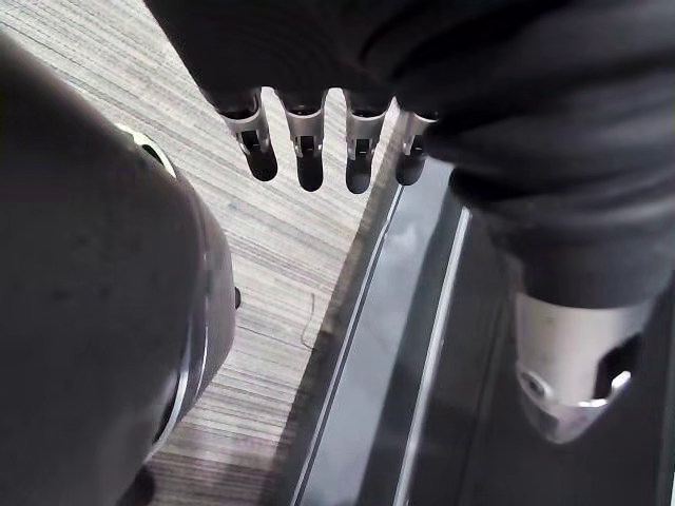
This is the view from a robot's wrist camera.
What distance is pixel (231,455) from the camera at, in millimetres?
569 mm.
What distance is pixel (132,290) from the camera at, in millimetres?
107 mm.
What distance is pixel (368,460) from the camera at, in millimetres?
530 mm.
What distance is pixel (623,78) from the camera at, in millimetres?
45 mm.
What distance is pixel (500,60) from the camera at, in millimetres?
50 mm.
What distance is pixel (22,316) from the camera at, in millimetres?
76 mm.
